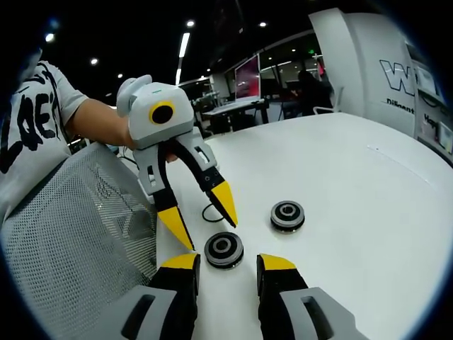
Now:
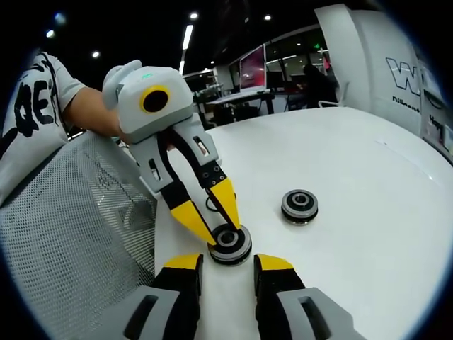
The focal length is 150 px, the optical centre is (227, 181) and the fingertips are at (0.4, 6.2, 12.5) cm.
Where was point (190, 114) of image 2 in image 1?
[190, 128]
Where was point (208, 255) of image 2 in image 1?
[204, 259]
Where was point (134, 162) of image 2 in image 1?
[133, 172]
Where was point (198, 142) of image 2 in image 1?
[199, 151]
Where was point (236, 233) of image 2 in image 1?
[229, 240]
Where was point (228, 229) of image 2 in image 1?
[223, 237]
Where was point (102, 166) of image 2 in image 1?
[103, 177]
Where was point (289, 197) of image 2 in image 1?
[277, 209]
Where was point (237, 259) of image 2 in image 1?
[231, 263]
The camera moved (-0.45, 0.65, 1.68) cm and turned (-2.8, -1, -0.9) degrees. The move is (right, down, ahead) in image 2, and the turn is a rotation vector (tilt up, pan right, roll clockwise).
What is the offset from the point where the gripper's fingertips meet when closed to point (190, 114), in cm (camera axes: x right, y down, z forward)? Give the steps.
Same point in image 1: (190, 128)
Lens distortion: too large to triangulate
Estimated depth ≈ 14.4 cm
Right of the camera ≈ -4.0 cm
Down from the camera ≈ -7.1 cm
Offset = (right, down, depth) − fingertips = (-4.0, -7.1, 14.4) − (0.4, 6.2, 12.5) = (-4.4, -13.3, 1.9) cm
Would closing now pinch that exact spot? no
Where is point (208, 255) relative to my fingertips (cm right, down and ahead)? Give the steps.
Same point in image 1: (204, 259)
Lens distortion: small
With the camera's turn undone = (204, 259) rotated by (2.8, 1, 0.9) degrees = (206, 249)
Shift in y = 249 − 255 = -6 px, too small to triangulate
Estimated depth ≈ 13.9 cm
Right of the camera ≈ -2.0 cm
Down from the camera ≈ 7.5 cm
Offset = (right, down, depth) − fingertips = (-2.0, 7.5, 13.9) − (0.4, 6.2, 12.5) = (-2.4, 1.3, 1.4) cm
Would closing now pinch that exact spot? maybe
